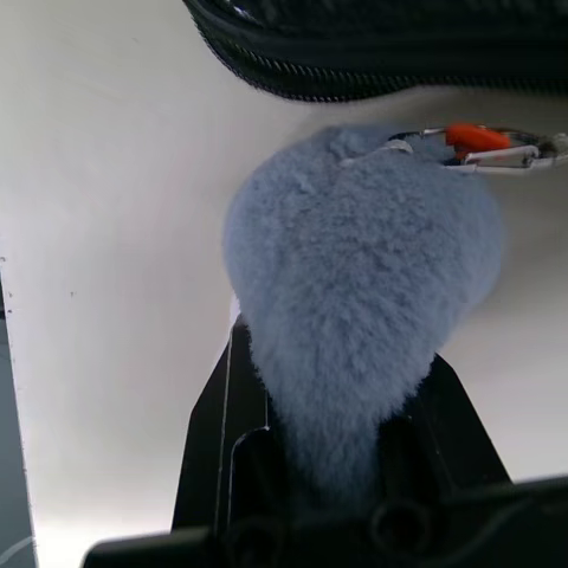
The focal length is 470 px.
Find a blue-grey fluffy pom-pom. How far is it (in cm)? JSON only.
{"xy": [362, 271], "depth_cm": 6.2}
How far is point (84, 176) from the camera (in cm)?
11.9
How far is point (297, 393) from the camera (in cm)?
6.2
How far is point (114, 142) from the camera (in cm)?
11.6
